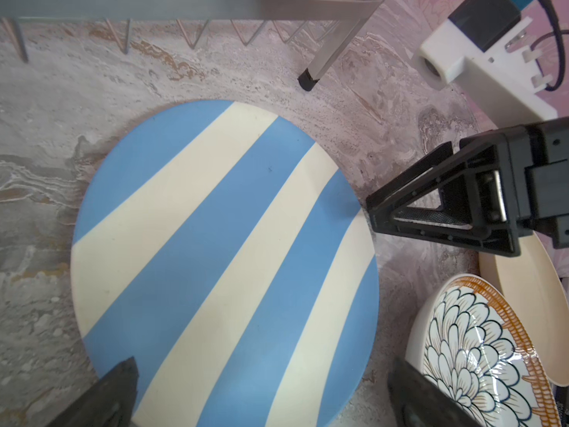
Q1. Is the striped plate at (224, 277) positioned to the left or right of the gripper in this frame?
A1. left

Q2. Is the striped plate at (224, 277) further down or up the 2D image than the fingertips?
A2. up

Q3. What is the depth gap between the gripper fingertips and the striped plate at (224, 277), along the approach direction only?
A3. 6.6 centimetres

